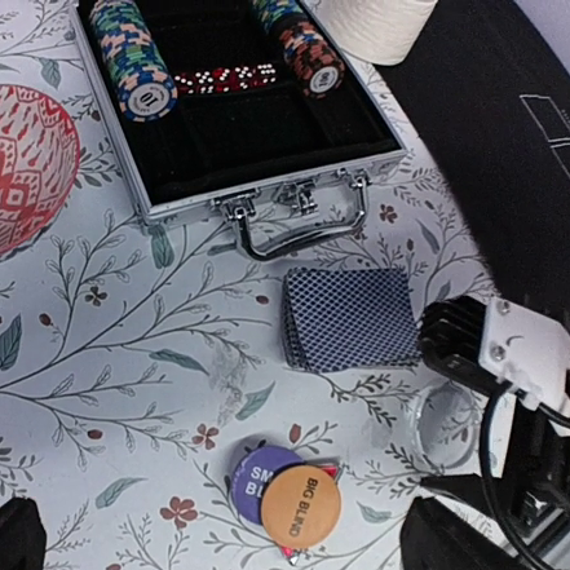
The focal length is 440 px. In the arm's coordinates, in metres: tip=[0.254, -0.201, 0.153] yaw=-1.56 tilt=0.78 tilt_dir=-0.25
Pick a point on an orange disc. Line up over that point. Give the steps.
Orange disc: pixel (300, 498)
Going straight down, the gripper lands at: (160, 474)
Error right in the image ≈ 0.075 m
Error up in the image ≈ -0.015 m
Image right, in the arm's axes = (cos(yaw), sin(yaw)) = (cos(-1.56), sin(-1.56)) = (0.011, -1.000)
Image up, in the arm's axes = (-sin(yaw), cos(yaw)) = (1.000, 0.011)
Move = error right · image right + error up · image up = 0.075 · (0.011, -1.000) + (-0.015) · (1.000, 0.011) = (-0.014, -0.075) m
New position = tip + move = (0.254, -0.201) + (-0.014, -0.075) = (0.240, -0.276) m
Length of the move = √((-0.014)² + (-0.075)²) = 0.076 m
Already lined up (within 0.02 m)? 0.076 ≥ 0.02, so no
